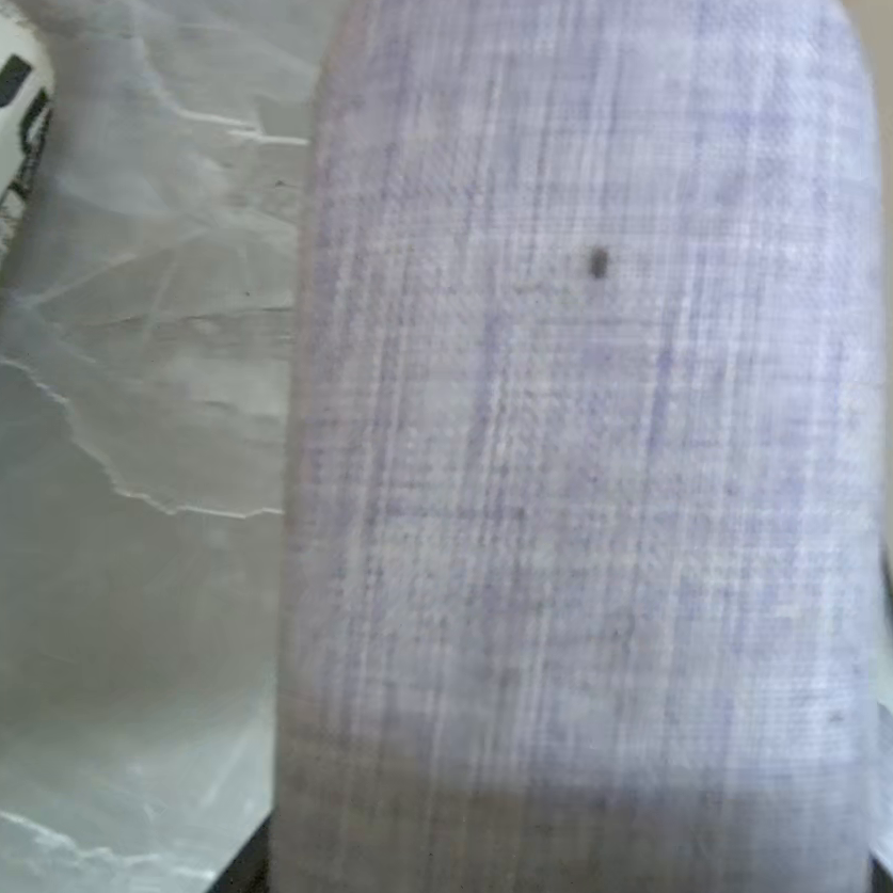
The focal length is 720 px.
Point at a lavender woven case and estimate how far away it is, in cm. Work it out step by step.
Position in the image: (583, 465)
Edges: (287, 485), (877, 494)
Apparent size = √((877 - 287)² + (494 - 485)²) = 590 px
Physical size ≈ 5.6 cm
Distance from the camera = focal length · physical size / apparent size = 720 · 5.6 / 590 = 6.8 cm
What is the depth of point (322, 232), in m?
0.07
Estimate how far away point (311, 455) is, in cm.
6.8
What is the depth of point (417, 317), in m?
0.07
